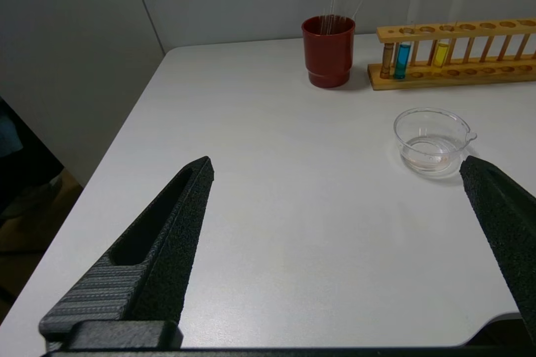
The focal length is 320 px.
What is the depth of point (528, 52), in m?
0.541
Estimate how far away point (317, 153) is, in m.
0.411
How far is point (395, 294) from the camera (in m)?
0.282
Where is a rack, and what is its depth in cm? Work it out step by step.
Position in the image: (387, 71)
Opposite edges: (499, 21), (503, 82)
Size in pixels = √((503 - 499)² + (82 - 21)²) = 61 px
Physical size ≈ 9.0 cm
Distance = focal length × physical size / size in pixels = 320 × 9.0 / 61 = 47.2 cm
